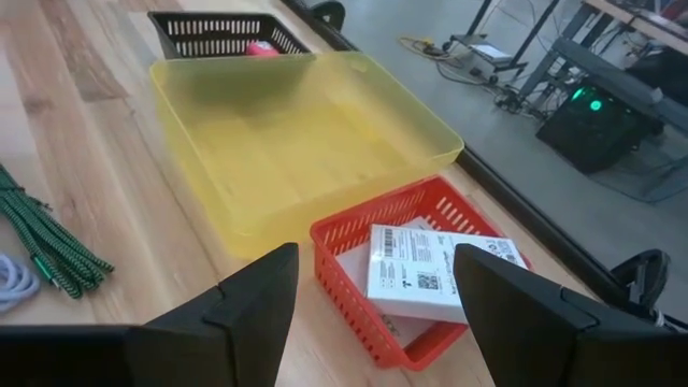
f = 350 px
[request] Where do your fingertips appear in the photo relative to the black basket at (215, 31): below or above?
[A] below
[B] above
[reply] [A] below
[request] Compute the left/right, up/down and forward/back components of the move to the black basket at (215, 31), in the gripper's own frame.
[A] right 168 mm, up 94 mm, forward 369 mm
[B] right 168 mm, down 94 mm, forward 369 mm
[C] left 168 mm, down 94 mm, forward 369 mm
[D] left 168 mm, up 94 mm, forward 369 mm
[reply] [D] left 168 mm, up 94 mm, forward 369 mm
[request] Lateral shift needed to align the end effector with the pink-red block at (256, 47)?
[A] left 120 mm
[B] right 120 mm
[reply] [A] left 120 mm
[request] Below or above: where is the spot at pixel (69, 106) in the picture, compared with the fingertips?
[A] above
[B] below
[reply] [A] above
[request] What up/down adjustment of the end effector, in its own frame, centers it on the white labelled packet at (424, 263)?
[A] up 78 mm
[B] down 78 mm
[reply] [B] down 78 mm
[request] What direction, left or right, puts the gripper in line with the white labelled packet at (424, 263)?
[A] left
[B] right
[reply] [B] right
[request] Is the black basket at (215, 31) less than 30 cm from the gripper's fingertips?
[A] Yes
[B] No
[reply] [B] No
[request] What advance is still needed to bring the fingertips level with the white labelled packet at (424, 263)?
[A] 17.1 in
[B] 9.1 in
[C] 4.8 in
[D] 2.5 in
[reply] [C] 4.8 in
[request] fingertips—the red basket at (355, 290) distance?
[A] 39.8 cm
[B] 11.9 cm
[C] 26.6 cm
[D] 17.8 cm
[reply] [B] 11.9 cm
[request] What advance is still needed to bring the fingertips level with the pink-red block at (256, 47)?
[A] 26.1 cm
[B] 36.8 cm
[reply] [B] 36.8 cm
